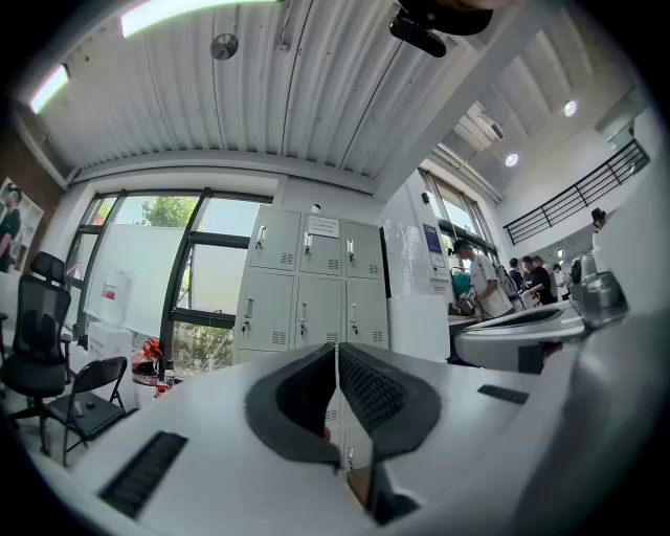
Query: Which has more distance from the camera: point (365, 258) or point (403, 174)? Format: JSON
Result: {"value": "point (403, 174)"}
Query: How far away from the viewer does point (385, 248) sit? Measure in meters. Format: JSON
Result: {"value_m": 1.18}
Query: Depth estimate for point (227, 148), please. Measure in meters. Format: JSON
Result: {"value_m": 1.38}
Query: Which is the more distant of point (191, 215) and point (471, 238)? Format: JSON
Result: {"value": "point (471, 238)"}
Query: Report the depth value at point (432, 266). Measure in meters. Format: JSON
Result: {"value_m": 1.85}
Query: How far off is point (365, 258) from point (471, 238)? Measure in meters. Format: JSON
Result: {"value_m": 3.64}
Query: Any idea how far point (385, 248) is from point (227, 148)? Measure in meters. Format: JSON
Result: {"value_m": 2.09}
